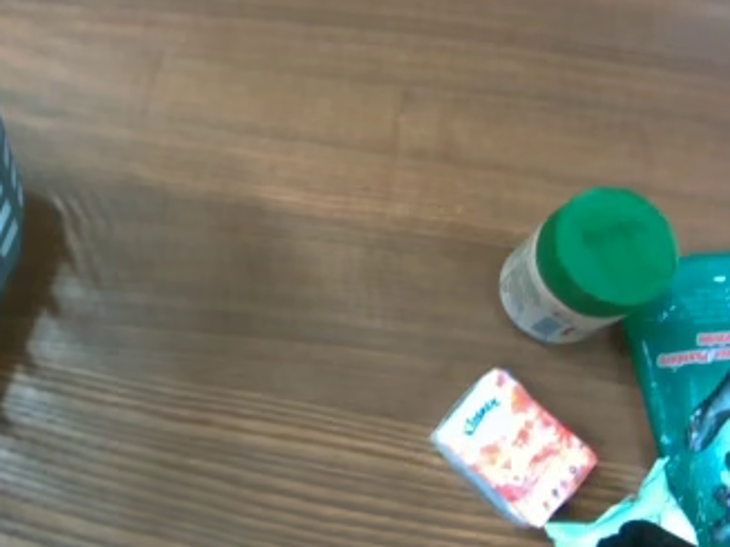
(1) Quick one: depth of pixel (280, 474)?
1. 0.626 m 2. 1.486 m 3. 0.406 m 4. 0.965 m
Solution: 3
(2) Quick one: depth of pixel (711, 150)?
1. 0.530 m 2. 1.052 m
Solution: 1
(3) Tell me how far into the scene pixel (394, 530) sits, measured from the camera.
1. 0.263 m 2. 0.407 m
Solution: 2
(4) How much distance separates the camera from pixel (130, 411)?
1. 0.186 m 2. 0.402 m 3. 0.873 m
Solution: 2
